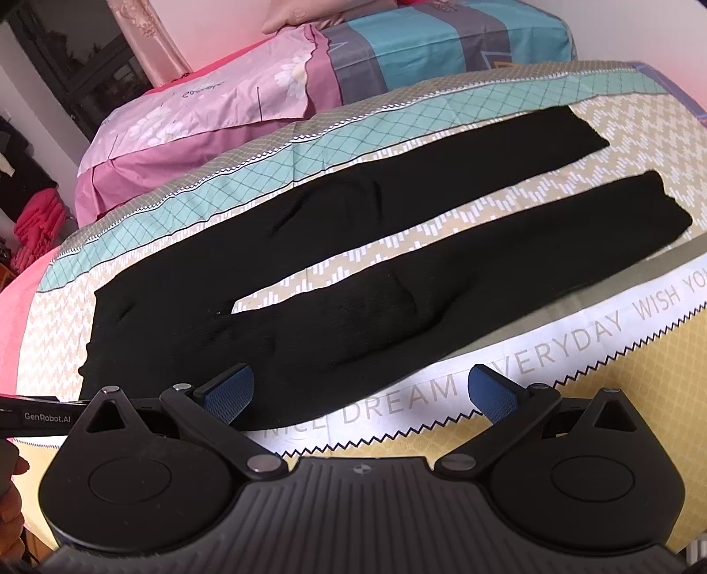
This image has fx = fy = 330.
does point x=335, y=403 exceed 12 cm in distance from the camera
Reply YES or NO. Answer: YES.
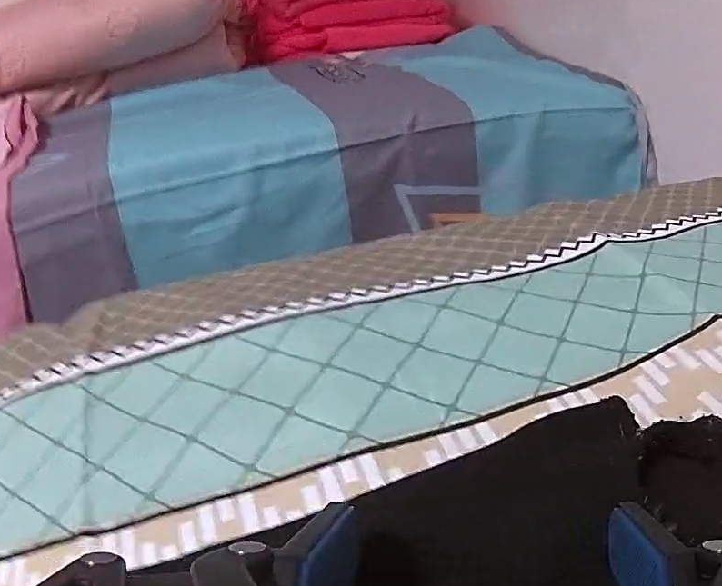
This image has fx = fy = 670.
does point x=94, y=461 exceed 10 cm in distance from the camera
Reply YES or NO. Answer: YES.
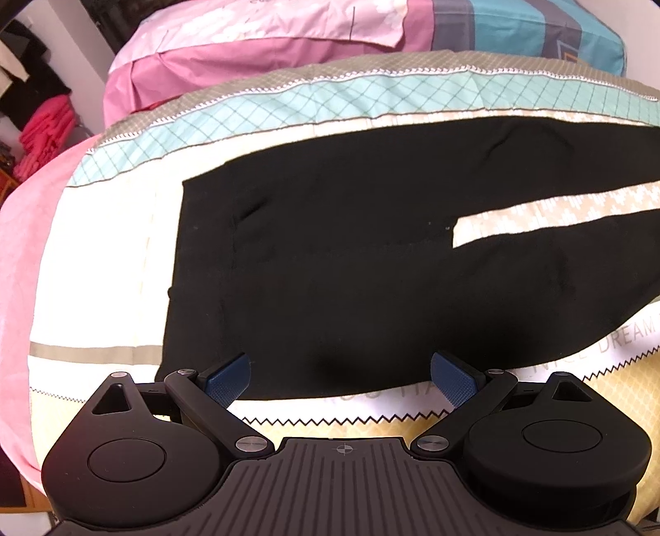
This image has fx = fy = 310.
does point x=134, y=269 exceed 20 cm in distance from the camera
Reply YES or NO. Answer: YES.
